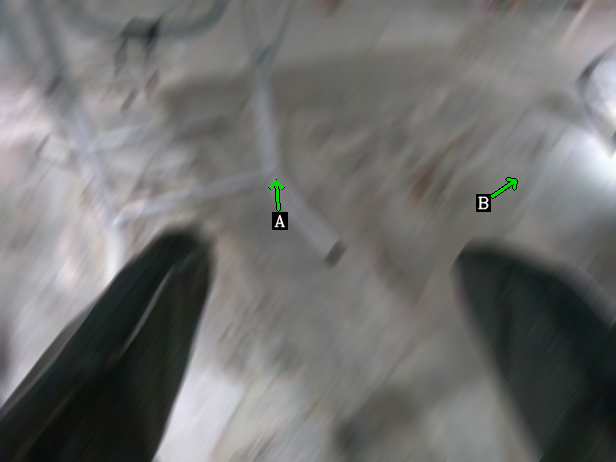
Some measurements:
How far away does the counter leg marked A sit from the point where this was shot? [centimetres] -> 82.5 cm
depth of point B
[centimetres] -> 111.8 cm
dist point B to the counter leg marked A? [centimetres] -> 72.0 cm
